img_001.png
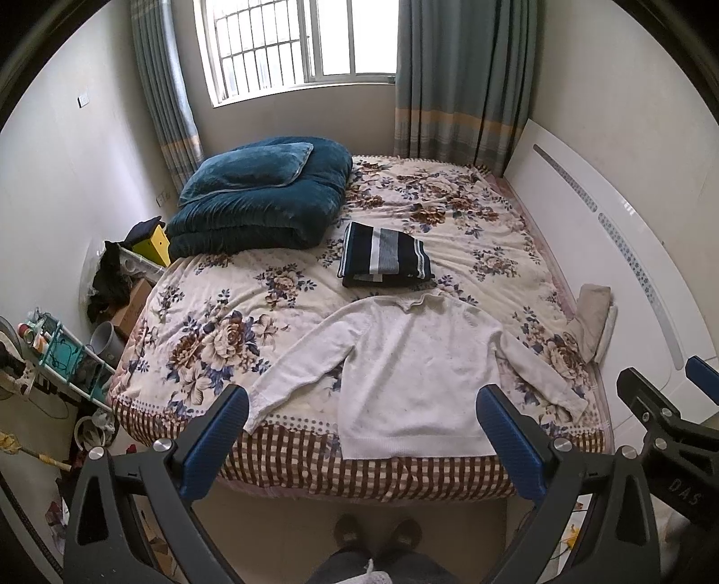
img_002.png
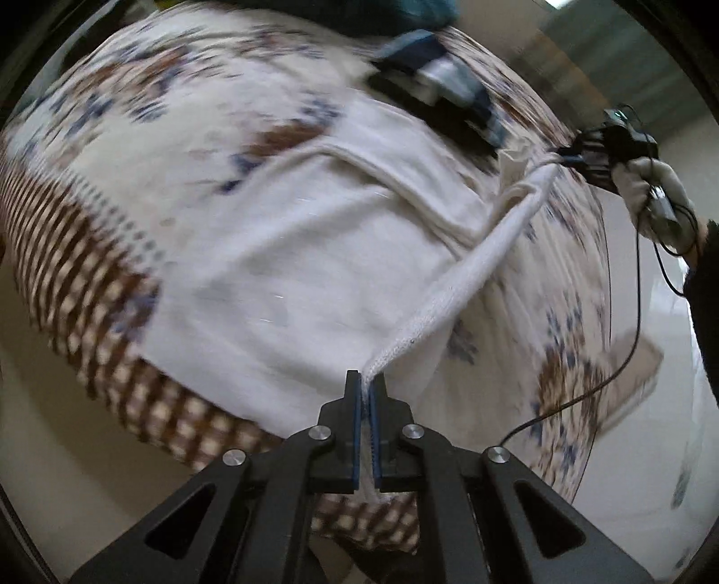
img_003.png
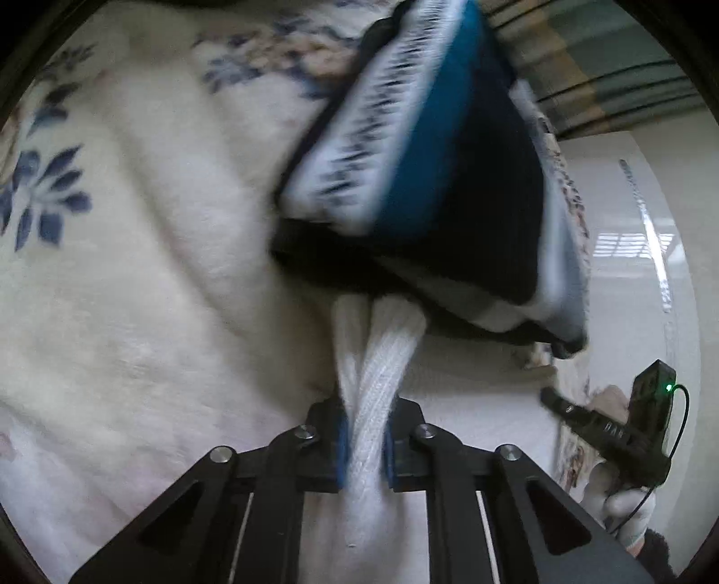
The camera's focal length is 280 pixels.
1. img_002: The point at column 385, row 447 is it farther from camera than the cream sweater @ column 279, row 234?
No.
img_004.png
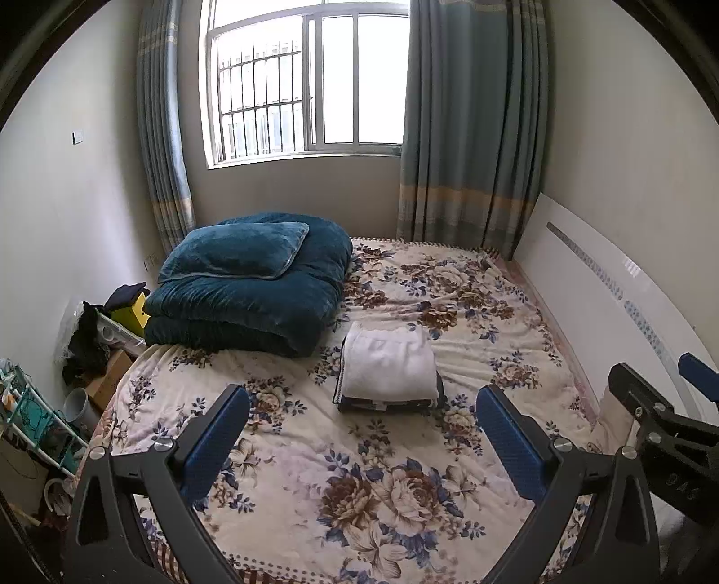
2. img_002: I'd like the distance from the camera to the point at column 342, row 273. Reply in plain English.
The point at column 342, row 273 sits about 26.9cm away.
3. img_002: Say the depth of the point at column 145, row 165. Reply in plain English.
21.7cm or so.
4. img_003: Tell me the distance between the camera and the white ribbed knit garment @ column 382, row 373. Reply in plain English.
Around 9.5cm.
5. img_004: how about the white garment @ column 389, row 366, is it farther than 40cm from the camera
Yes.
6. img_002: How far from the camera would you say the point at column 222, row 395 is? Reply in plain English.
About 20.3cm from the camera.
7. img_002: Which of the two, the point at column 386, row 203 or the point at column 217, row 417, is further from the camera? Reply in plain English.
The point at column 386, row 203, it's more distant.
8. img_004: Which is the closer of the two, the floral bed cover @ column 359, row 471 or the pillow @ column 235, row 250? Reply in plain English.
The floral bed cover is the nearer one.
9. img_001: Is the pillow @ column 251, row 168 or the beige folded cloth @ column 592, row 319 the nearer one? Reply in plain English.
Looks like the beige folded cloth.
